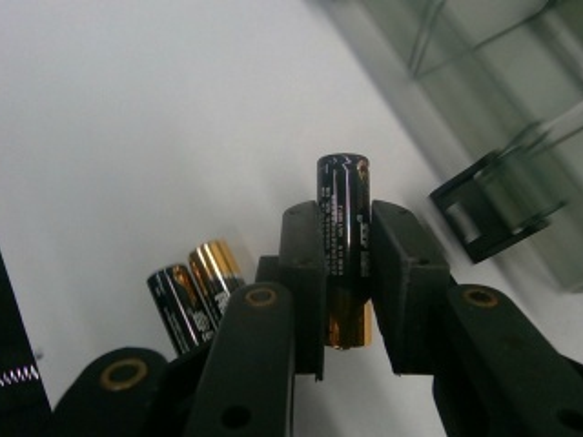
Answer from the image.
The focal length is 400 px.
**What depth would a depth sensor at the camera report for the upright battery at pixel column 343, row 241?**
It's about 9.6 centimeters away.

**Camera distance of the surface at column 71, row 283?**
Maybe 14.7 centimeters.

**i need the depth for the surface at column 132, row 115**
About 16.1 centimeters from the camera.

**Estimate how far from the lens the surface at column 416, row 146 is.**
Its depth is about 14.7 centimeters.

**Camera-to-surface at column 112, row 315 range?**
The surface at column 112, row 315 sits about 14.3 centimeters away.

